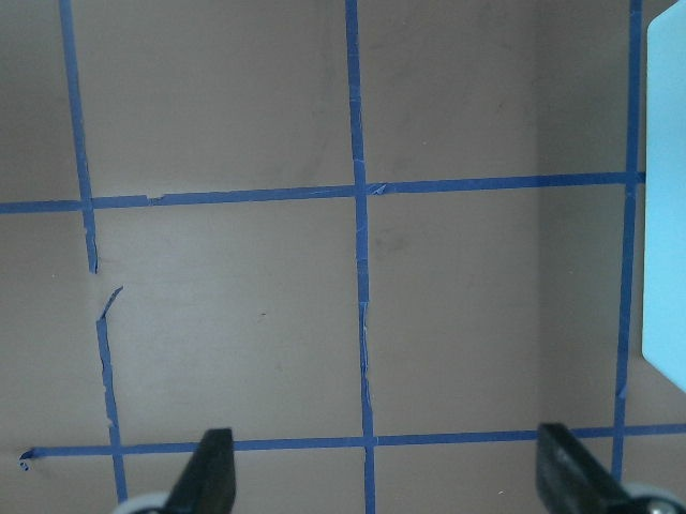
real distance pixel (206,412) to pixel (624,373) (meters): 0.40
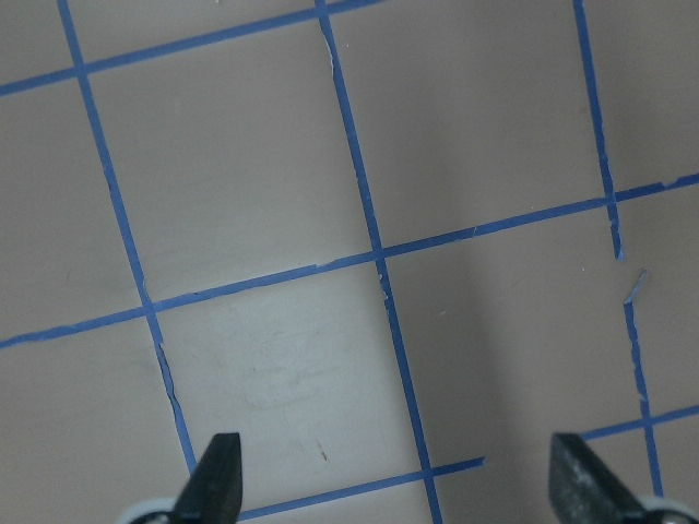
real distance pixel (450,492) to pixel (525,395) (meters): 0.13
